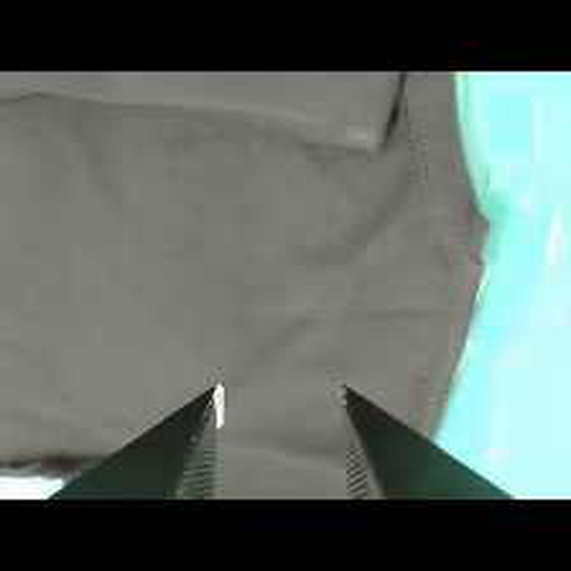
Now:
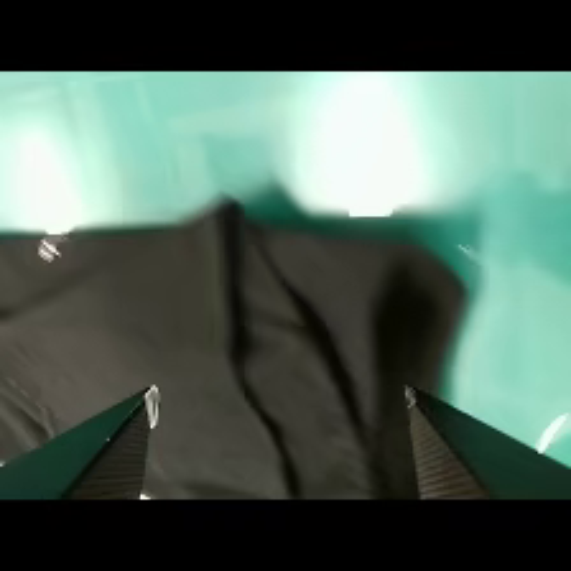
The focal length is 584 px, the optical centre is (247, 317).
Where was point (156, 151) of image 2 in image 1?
out of view
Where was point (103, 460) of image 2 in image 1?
on the gripper
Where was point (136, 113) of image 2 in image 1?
out of view
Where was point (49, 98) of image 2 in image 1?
out of view
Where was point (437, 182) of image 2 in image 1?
out of view
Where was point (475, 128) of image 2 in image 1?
out of view
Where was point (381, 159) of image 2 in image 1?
out of view
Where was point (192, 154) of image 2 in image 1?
out of view
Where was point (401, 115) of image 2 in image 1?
out of view
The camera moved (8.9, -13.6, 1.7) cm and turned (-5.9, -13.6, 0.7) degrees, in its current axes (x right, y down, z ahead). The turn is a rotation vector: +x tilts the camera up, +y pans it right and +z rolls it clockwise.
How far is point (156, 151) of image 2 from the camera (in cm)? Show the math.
Match in image 1: out of view, so can't triangulate
Depth by eye ≈ 27.4 cm
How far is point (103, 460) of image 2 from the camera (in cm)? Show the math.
Match in image 1: it moves with the camera, so can't triangulate
Depth by eye ≈ 13.6 cm
